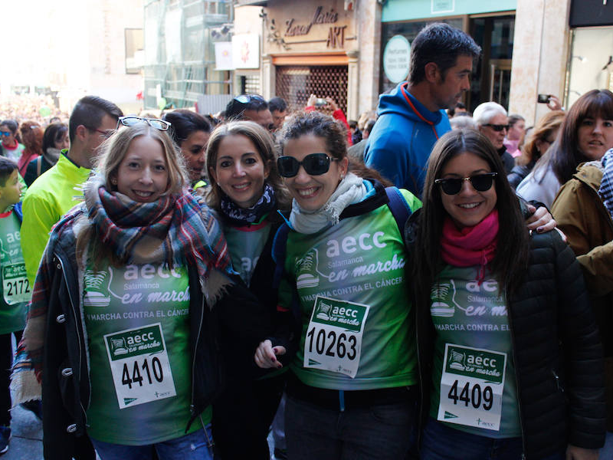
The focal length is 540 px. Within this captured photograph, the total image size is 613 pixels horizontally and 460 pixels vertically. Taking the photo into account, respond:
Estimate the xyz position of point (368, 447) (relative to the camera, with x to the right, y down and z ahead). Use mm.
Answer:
(240, 834, 2084)

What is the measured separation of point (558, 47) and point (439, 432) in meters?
9.00

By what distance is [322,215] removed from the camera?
84.7 inches

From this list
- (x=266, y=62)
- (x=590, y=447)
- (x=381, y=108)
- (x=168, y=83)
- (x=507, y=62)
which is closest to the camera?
(x=590, y=447)

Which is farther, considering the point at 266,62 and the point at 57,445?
the point at 266,62

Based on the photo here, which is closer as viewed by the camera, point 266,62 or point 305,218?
point 305,218

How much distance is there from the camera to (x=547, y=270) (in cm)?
191

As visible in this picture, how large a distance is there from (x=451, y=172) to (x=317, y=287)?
2.24ft

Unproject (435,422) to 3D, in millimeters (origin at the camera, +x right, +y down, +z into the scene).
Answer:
(501, 744, 2097)

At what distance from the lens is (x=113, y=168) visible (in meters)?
2.33

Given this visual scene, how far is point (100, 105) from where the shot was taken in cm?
355

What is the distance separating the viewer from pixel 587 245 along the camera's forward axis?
7.07 ft

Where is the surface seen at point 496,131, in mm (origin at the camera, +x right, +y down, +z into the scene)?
(1710, -884, 4842)

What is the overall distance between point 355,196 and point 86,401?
1.36 m

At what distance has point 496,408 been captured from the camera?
1.94 meters

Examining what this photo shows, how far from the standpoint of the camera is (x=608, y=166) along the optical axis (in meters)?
2.17

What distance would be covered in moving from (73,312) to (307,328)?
931 millimetres

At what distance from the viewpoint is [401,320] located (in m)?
2.15

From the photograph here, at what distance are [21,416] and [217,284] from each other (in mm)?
2991

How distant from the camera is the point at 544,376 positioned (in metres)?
1.91

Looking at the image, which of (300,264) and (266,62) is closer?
(300,264)

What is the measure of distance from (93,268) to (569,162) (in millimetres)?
2408

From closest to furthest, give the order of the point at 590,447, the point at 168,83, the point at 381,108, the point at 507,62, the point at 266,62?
the point at 590,447 → the point at 381,108 → the point at 507,62 → the point at 266,62 → the point at 168,83
